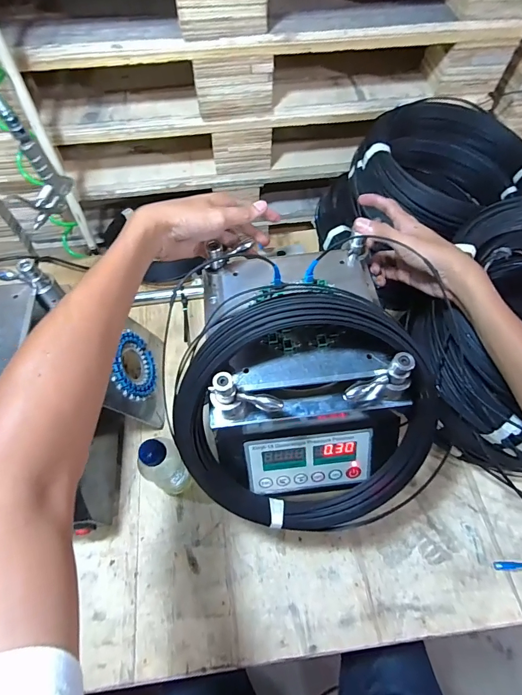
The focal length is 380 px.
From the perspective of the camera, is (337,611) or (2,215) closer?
(337,611)

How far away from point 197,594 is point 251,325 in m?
0.397

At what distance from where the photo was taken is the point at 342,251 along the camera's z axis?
1.543ft

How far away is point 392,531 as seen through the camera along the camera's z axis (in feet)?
1.848

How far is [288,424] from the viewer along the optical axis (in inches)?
18.69

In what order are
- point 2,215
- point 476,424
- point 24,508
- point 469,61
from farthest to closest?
point 2,215, point 469,61, point 476,424, point 24,508

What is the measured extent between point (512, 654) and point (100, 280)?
1489 millimetres

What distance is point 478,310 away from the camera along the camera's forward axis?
1.303 ft

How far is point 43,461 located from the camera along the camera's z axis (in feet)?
0.770

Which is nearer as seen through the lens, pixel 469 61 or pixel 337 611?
pixel 337 611

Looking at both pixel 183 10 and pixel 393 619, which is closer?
pixel 393 619

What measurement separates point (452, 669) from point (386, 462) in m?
1.100

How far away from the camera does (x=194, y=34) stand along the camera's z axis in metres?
0.605

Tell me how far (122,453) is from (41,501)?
42.1cm

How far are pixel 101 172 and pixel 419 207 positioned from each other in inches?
25.65

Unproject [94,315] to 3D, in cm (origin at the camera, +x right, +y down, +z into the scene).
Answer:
(-13.1, -2.6, 29.7)

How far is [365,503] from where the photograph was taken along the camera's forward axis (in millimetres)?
445

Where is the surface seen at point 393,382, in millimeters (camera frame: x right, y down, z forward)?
(134, 35, 384)

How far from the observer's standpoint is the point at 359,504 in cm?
44.8

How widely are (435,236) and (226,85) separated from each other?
49.4cm

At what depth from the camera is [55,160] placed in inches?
26.28

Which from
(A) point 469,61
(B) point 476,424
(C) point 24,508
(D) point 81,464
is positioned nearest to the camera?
(C) point 24,508

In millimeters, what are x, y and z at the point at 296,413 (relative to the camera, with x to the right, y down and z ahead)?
(37, 71, 407)
